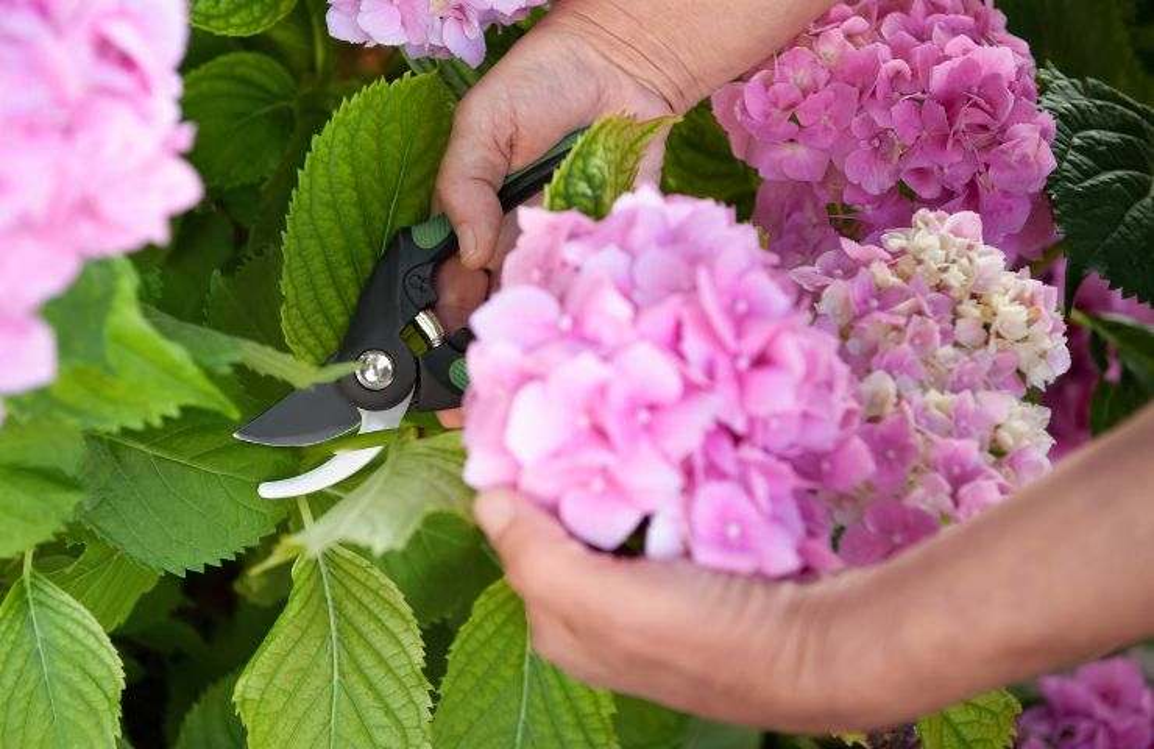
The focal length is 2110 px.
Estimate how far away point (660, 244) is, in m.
0.70
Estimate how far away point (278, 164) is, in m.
1.15
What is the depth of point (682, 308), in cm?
67.2
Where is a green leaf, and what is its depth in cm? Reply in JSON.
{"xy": [359, 203], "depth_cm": 88.9}
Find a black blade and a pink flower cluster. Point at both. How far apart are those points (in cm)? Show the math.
Black blade: at (303, 418), depth ≈ 84.3 cm
Pink flower cluster: at (658, 386), depth ≈ 66.3 cm
Difference in the image plane ≈ 13.6 cm
Depth difference = 84.3 - 66.3 = 18.0 cm
Total distance = sqrt(difference in the image plane^2 + depth difference^2) = sqrt(13.6^2 + 18.0^2) = 22.6 cm
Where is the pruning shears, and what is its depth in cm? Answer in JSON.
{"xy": [387, 351], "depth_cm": 84.3}
